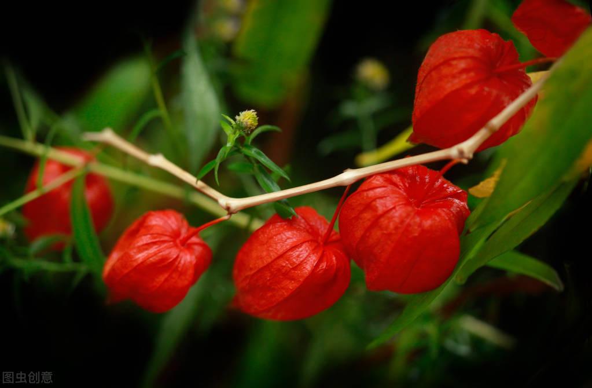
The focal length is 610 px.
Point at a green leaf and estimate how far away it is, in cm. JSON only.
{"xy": [198, 103], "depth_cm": 27.2}
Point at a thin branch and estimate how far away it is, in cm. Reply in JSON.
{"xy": [342, 178], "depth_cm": 19.3}
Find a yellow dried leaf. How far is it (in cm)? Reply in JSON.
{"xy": [488, 183], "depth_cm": 20.2}
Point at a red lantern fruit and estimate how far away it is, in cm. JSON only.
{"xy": [404, 229], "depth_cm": 18.4}
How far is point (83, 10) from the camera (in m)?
0.384
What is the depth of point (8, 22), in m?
0.378
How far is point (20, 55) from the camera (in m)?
0.389
